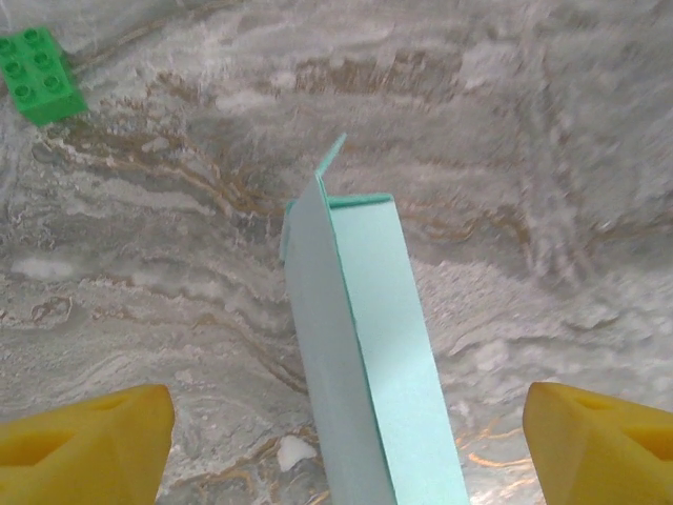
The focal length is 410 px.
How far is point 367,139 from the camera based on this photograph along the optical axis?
0.276 meters

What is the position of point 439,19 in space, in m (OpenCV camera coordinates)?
(0.071, -0.171, 0.300)

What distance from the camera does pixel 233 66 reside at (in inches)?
10.81

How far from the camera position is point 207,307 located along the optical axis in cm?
24.5

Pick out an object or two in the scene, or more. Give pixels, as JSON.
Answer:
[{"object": "box", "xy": [368, 347]}]

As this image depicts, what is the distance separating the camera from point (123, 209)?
0.818ft

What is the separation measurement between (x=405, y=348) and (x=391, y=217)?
49 mm

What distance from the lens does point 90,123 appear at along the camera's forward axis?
0.842 feet

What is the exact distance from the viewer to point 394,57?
29.0 cm

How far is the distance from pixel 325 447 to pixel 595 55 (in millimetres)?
338

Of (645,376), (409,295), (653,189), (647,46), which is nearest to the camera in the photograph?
(409,295)

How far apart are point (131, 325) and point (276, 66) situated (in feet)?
0.621

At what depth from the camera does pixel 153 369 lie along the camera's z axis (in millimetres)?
235

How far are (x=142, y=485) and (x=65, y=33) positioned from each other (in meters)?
0.299

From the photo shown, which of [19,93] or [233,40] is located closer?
[19,93]

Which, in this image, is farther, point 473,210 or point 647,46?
point 647,46

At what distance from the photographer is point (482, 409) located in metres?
0.252

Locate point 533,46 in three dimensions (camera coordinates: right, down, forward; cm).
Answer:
(14.4, -15.4, 30.5)
